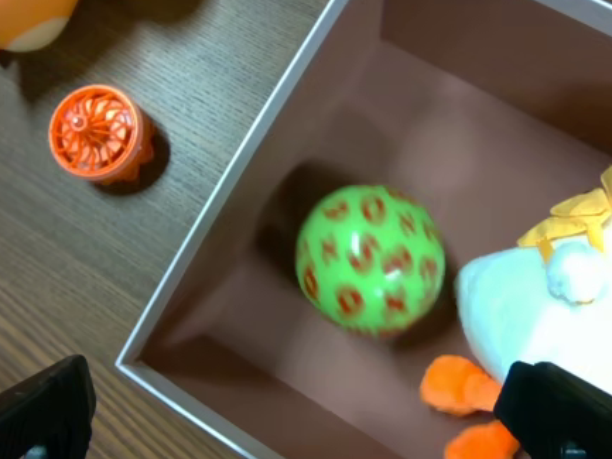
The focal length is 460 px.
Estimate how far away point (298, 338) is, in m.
0.237
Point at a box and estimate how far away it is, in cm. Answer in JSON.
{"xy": [469, 79], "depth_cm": 24.6}
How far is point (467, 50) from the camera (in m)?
0.220
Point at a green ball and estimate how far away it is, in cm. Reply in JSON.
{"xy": [369, 249], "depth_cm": 17.7}
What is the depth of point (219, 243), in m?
0.190
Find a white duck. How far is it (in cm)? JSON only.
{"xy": [580, 300], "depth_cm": 16.0}
